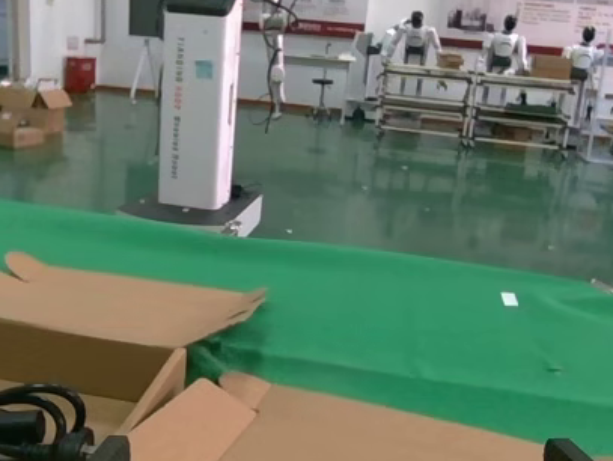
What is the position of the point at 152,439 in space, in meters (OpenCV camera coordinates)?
(-0.091, 0.123, 0.351)

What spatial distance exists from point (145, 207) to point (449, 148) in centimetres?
397.0

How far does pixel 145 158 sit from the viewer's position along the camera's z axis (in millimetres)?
4613

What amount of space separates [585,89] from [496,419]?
6131 millimetres

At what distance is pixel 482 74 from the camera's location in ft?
18.95

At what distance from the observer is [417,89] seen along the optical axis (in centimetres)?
619.1

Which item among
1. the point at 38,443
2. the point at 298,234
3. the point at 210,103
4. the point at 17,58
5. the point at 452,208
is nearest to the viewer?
the point at 38,443

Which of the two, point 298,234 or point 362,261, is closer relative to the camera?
point 362,261

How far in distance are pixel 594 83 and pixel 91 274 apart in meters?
6.17

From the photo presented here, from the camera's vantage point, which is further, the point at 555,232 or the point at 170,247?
the point at 555,232

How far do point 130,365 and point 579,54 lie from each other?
6.25 m

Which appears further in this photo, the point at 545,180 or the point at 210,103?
the point at 545,180

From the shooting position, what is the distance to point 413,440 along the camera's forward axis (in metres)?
0.44

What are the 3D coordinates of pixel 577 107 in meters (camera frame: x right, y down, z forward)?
(2.694, -1.224, 5.861)

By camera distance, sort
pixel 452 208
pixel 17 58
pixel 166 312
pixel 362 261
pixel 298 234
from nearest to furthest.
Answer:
pixel 166 312, pixel 362 261, pixel 298 234, pixel 452 208, pixel 17 58

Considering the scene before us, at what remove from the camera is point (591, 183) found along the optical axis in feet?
16.44

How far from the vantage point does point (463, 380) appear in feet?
1.76

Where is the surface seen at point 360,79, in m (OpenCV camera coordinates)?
(0.600, -1.687, 6.526)

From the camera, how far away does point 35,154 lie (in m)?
4.51

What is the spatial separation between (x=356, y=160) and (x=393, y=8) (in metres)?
2.29

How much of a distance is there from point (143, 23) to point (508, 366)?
6746 mm

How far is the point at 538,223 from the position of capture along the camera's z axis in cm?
387.9

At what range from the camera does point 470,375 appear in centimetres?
54.6
